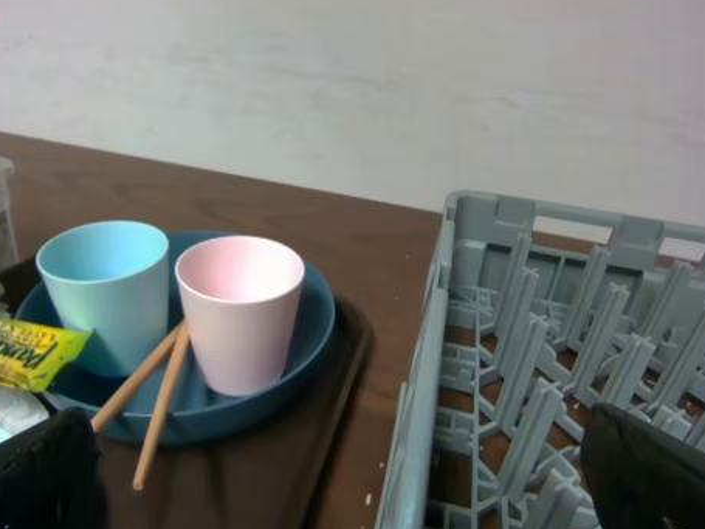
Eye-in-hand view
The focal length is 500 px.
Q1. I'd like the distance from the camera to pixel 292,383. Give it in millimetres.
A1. Estimated at 297 millimetres.

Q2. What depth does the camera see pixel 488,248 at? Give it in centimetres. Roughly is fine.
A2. Somewhere near 41 centimetres.

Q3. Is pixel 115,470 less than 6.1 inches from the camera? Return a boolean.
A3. False

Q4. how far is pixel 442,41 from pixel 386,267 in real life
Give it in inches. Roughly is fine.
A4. Around 10 inches, point to point.

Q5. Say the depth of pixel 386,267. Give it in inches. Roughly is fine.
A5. I'd estimate 19 inches.

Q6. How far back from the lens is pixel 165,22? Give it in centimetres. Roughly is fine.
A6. 59 centimetres.

